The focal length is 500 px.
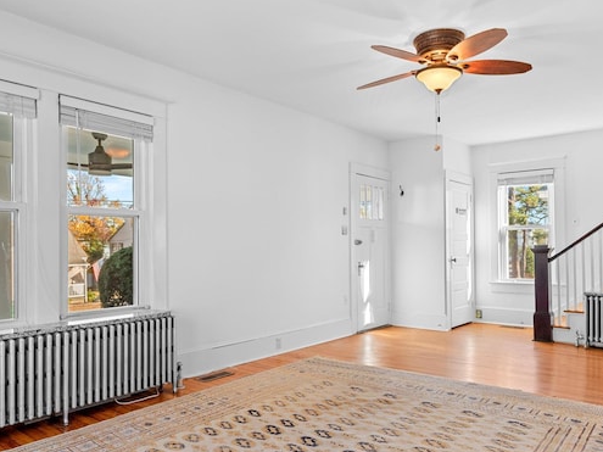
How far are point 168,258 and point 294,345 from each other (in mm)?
1986

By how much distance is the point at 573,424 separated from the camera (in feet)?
10.5

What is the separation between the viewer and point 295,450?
9.31 feet

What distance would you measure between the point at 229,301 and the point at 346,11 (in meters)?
2.84

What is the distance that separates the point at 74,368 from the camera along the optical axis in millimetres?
3464

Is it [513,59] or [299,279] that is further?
[299,279]

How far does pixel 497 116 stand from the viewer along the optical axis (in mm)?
6030

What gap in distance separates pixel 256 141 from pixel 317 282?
1.87 meters

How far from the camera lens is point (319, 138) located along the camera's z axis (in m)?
6.17

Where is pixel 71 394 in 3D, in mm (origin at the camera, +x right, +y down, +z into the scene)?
(-1601, 1171, 3445)

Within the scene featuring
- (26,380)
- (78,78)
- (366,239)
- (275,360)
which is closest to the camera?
(26,380)

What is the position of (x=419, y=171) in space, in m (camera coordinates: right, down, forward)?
(1.72, -0.79, 7.21)

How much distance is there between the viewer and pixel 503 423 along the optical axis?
3.24m

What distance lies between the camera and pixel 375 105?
18.4ft

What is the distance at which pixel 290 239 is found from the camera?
5.67m

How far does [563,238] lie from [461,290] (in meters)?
1.60

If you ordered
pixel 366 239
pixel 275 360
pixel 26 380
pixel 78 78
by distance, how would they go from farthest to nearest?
1. pixel 366 239
2. pixel 275 360
3. pixel 78 78
4. pixel 26 380

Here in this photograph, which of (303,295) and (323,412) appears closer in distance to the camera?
(323,412)

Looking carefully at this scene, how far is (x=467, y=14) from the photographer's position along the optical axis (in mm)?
3337

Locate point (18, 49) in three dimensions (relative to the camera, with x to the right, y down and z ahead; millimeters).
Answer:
(-1936, -1208, 3470)

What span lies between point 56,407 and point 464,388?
10.1ft

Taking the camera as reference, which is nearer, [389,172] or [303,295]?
[303,295]

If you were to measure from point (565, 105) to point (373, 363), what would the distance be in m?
3.59
